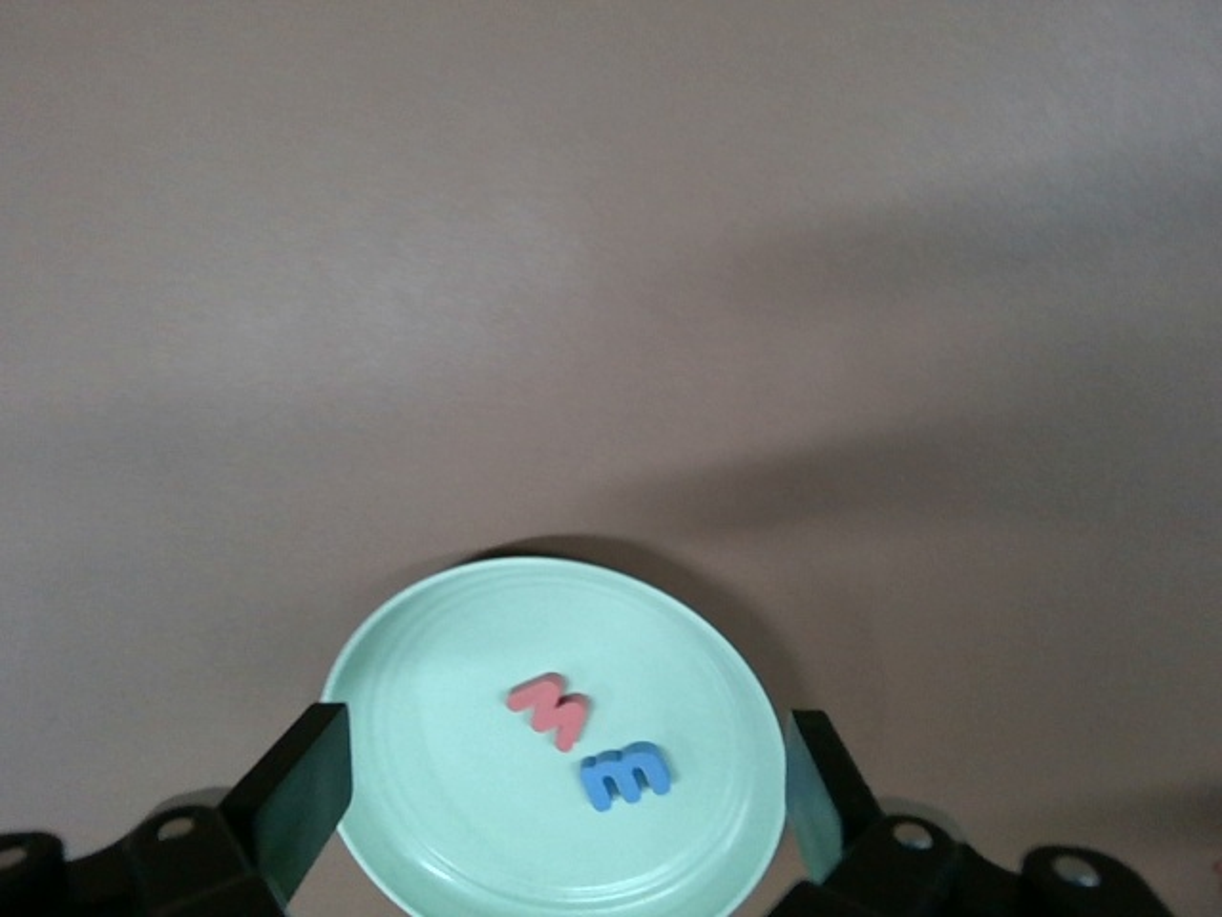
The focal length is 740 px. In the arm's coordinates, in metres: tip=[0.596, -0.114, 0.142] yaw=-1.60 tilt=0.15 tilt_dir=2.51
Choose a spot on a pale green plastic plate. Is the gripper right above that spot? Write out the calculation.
Pale green plastic plate: pixel (472, 820)
Going straight down, the gripper lands at: (622, 541)
Gap right in the picture ≈ -0.072 m
Gap up in the picture ≈ -0.138 m
Picture right, in the arm's axes = (cos(yaw), sin(yaw)) = (cos(-1.60), sin(-1.60)) = (-0.029, -1.000)
Picture up, in the arm's axes = (-sin(yaw), cos(yaw)) = (1.000, -0.029)
Move = gap right × picture right + gap up × picture up = -0.072 × (-0.029, -1.000) + (-0.138) × (1.000, -0.029) = (-0.136, 0.076) m
Target = tip + move = (0.596, -0.114) + (-0.136, 0.076) = (0.460, -0.038) m
Distance to move = √((-0.136)² + 0.076²) = 0.156 m
Lined up (within 0.02 m)? 0.156 ≥ 0.02, so no
